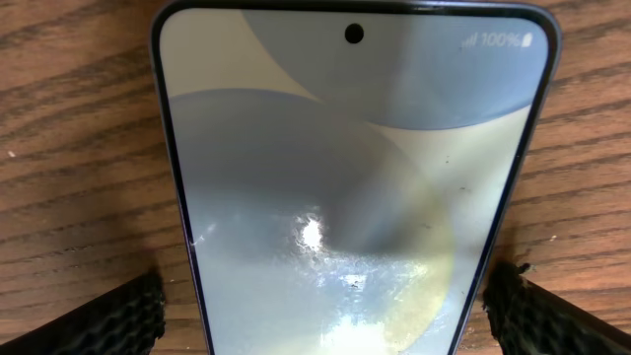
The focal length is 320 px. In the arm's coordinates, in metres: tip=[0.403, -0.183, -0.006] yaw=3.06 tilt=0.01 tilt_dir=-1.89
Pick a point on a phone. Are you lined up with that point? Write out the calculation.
Phone: at (351, 107)
Going straight down, the gripper lands at: (313, 291)
Gap right in the image ≈ 0.007 m
Gap up in the image ≈ 0.057 m
Image right, in the arm's axes = (cos(yaw), sin(yaw)) = (cos(3.06), sin(3.06)) = (-0.997, 0.082)
Image up, in the arm's axes = (-sin(yaw), cos(yaw)) = (-0.082, -0.997)
Move = gap right · image right + gap up · image up = 0.007 · (-0.997, 0.082) + 0.057 · (-0.082, -0.997) = (-0.012, -0.056) m
Target = tip + move = (0.403, -0.183) + (-0.012, -0.056) = (0.391, -0.239) m
Distance to move = √((-0.012)² + (-0.056)²) = 0.057 m
Lined up (within 0.02 m)? 0.057 ≥ 0.02, so no
